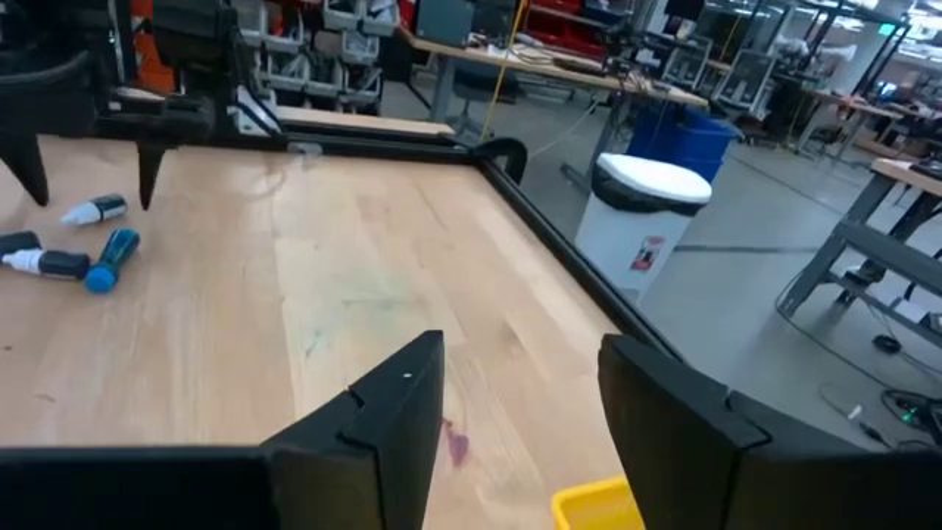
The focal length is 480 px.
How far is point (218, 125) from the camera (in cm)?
57.5
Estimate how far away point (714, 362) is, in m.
1.93
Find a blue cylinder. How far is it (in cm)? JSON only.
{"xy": [122, 243], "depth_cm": 37.1}
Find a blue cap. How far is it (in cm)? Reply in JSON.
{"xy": [99, 278], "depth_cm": 34.0}
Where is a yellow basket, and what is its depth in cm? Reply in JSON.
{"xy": [593, 507], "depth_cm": 24.4}
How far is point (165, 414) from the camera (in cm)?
27.9
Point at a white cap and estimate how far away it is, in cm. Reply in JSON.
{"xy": [666, 181], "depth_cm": 174.1}
